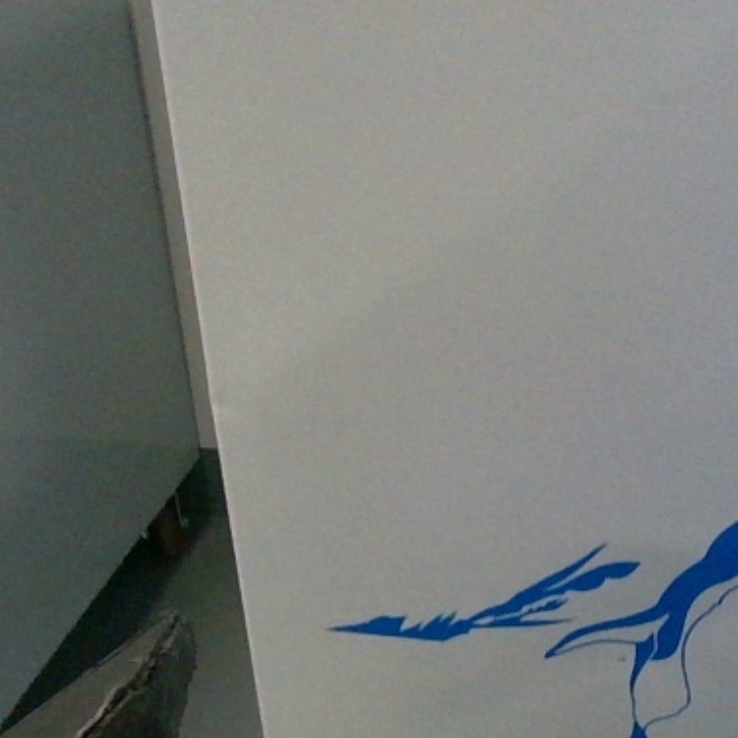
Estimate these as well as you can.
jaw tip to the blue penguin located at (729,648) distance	21.1 centimeters.
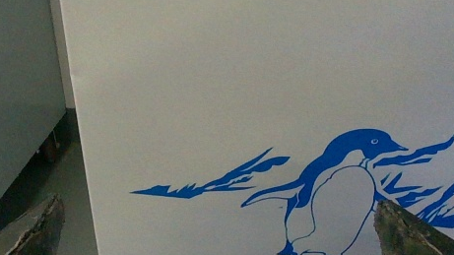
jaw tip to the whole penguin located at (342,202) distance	20.6 centimeters.
